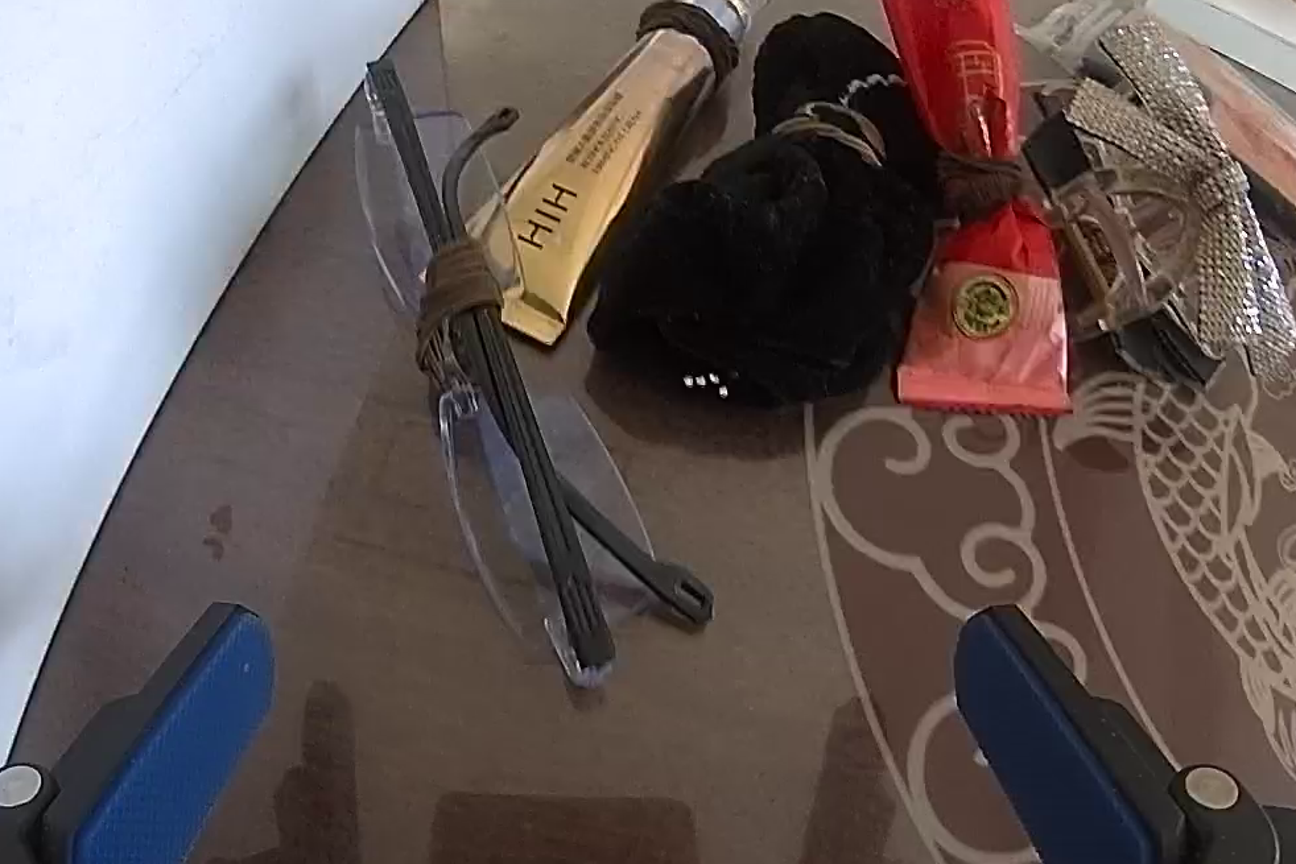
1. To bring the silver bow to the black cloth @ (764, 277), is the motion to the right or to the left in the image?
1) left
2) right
1) left
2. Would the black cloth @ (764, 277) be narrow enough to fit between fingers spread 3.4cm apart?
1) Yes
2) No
2) No
